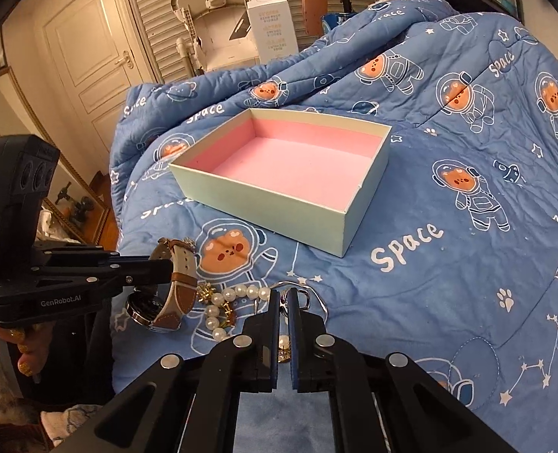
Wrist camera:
What's the depth of the spot at x=232, y=233 in this frame? A rough figure will do. Say it as you would aloud.
Twenty-one centimetres.
What's the depth of the spot at x=443, y=206 in this frame? A rough figure will do. Say it as you would aloud.
Nineteen centimetres.
What's the depth of the spot at x=339, y=146 in this frame? A rough figure will do. Say it as you would aloud.
Twenty-seven centimetres.
What's the depth of the spot at x=94, y=189 in this frame? A rough figure will do. Say it as you would aloud.
One hundred eighty-one centimetres.
What's the depth of the spot at x=100, y=193 in this frame? A rough figure will do. Say it as you would aloud.
One hundred sixty-nine centimetres.
What's the depth of the spot at x=101, y=243 in this frame? A rough figure will do. Say it as you would aloud.
One hundred twenty-one centimetres.
What's the distance to the spot at x=122, y=377 from the camera position? A rough figure will do. Say it as you would aloud.
Thirteen centimetres.
